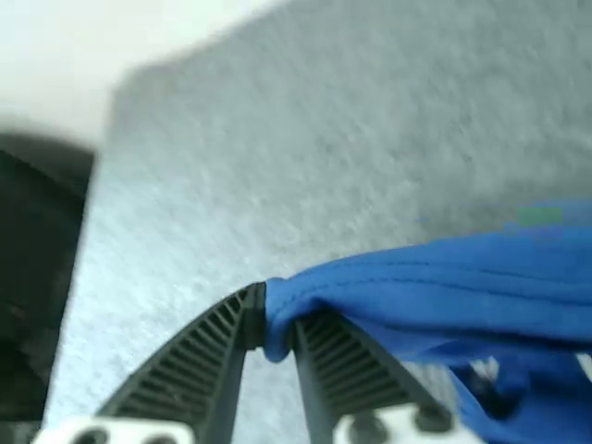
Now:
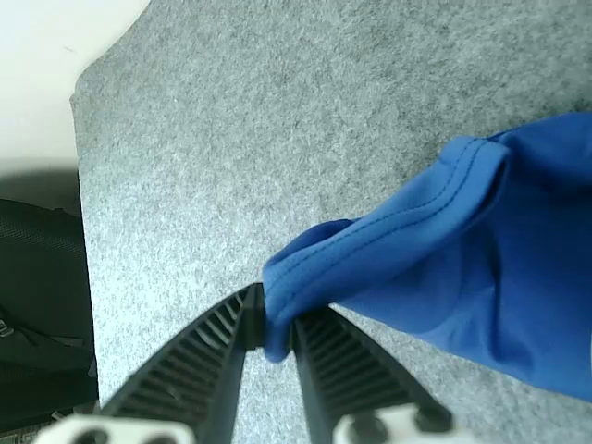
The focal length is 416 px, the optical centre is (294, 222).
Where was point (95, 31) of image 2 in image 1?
[160, 41]
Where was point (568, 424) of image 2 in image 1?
out of view
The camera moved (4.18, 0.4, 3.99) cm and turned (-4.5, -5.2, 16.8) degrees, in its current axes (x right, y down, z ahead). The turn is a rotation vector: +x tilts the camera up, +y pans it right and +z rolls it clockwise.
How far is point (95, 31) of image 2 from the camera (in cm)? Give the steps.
In image 1: (160, 41)
Lens distortion: small
Corrected for the turn = (160, 41) rotated by (4.5, 5.2, -16.8) degrees = (145, 49)
Disparity in x = 145 - 95 = 50 px
Pixels from centre = 145 - 294 = -149 px
Depth = (focal length * move right - pixels from centre * move ahead) / disparity = (416 * 4.18 - (-149) * 3.99) / 50 = (1738.88 - (-594.51)) / 50 = 2333.39 / 50 = 46.7 cm
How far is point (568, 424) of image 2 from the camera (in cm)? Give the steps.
In image 1: out of view, so can't triangulate
Depth ≈ 17.2 cm
